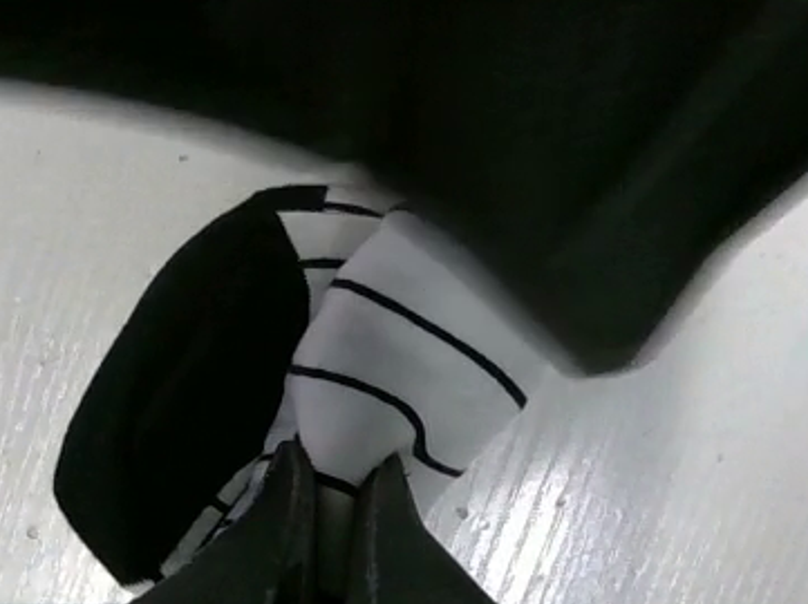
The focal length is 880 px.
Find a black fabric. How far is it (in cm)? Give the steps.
Position in the image: (182, 399)
Endpoints: (96, 553), (310, 186)
Apparent span = √((310 - 96)² + (553 - 186)²) = 425 px
Actual span ≈ 8.1 cm
Depth = focal length × actual span / apparent span = 880 × 8.1 / 425 = 16.8 cm
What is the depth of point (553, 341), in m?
0.12
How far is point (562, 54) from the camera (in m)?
0.09
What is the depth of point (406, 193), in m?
0.10
